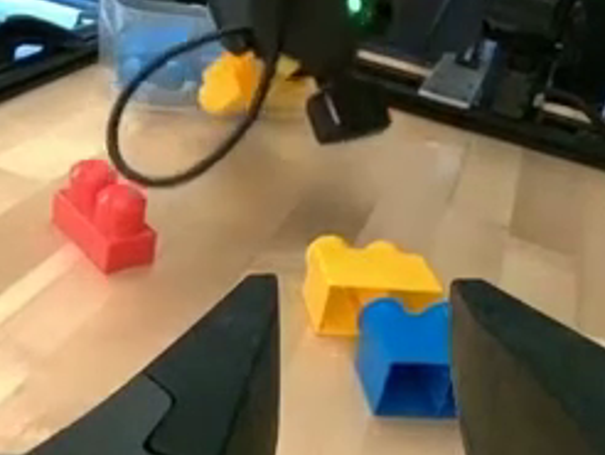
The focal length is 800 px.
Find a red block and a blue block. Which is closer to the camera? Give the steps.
Red block: at (99, 205), depth ~ 42.7 cm
Blue block: at (404, 340), depth ~ 36.7 cm
Depths: 36.7 < 42.7
Answer: blue block
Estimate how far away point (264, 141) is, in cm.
63.2
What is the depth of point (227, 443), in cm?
6.5
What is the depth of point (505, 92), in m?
0.755
